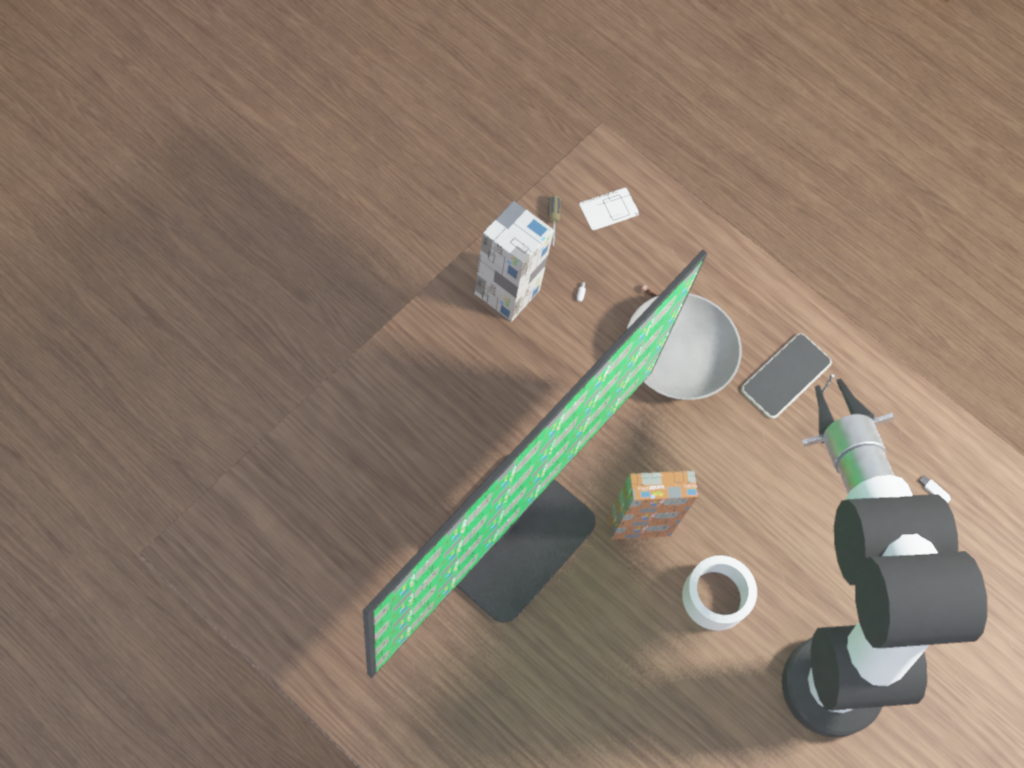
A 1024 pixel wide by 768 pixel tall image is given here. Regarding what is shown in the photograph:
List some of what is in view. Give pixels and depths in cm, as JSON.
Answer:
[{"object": "box", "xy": [652, 504], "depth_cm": 181.3}]

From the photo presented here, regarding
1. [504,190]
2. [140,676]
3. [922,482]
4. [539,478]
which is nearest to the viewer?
[539,478]

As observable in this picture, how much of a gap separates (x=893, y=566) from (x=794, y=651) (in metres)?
0.391

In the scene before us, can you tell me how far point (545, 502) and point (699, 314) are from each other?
401 mm

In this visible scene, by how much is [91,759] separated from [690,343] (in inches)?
55.10

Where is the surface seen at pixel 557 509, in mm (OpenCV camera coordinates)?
(67, 186, 1965)

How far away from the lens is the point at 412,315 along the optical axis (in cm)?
207.7

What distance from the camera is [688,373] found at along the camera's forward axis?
6.810ft

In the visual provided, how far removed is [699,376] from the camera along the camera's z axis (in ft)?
6.807

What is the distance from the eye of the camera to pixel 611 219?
217.5cm

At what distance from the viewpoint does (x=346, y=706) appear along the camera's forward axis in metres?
1.838

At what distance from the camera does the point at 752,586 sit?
1.905m

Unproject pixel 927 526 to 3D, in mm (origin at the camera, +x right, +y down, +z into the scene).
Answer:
(507, 174, 1618)

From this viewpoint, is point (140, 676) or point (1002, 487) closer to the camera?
point (1002, 487)

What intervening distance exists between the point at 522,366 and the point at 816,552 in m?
0.526

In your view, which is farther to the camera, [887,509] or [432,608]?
[432,608]

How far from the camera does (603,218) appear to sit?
85.60 inches

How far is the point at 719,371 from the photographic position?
206.9cm
